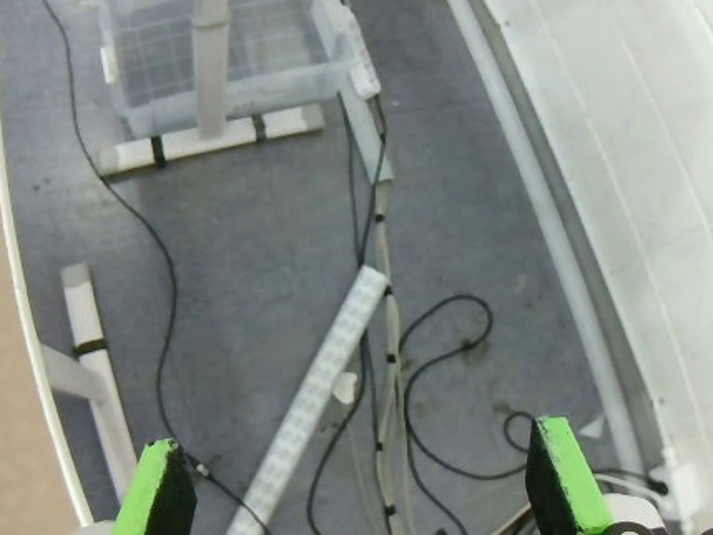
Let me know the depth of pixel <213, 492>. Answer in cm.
About 110.2 cm.

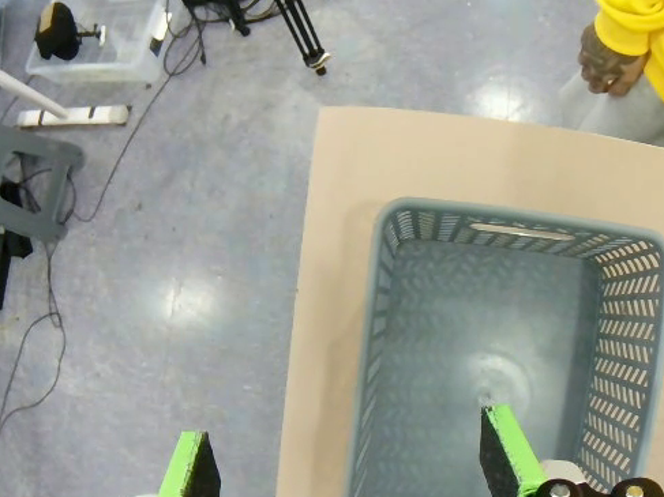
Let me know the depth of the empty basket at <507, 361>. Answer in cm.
About 42.5 cm.

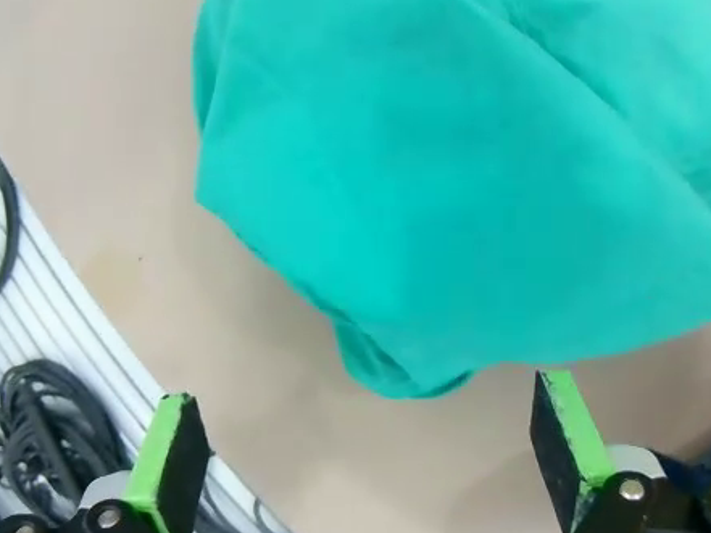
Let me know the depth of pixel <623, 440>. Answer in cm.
About 28.9 cm.

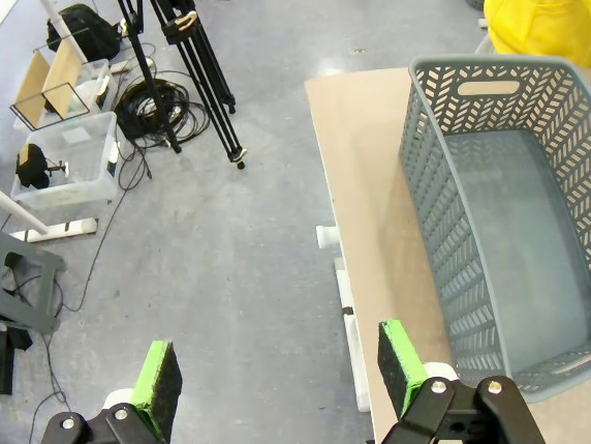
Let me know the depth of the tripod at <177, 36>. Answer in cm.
About 88.8 cm.

